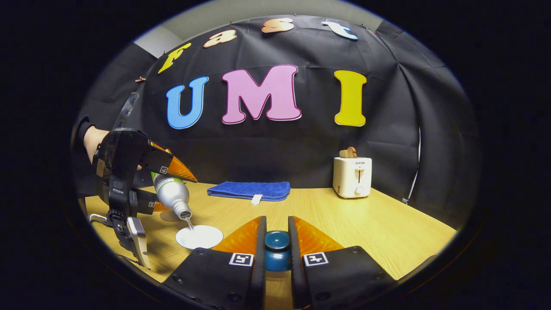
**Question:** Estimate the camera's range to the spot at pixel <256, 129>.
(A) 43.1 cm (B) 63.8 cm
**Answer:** B

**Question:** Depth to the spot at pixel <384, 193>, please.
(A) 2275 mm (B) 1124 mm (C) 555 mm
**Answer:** C

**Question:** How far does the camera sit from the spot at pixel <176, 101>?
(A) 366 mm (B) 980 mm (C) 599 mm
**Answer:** C

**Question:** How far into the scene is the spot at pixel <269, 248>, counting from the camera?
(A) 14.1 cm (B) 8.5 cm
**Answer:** B

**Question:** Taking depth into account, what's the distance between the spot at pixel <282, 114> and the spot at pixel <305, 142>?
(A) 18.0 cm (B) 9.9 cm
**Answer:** A

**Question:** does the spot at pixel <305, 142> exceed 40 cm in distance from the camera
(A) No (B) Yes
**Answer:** B

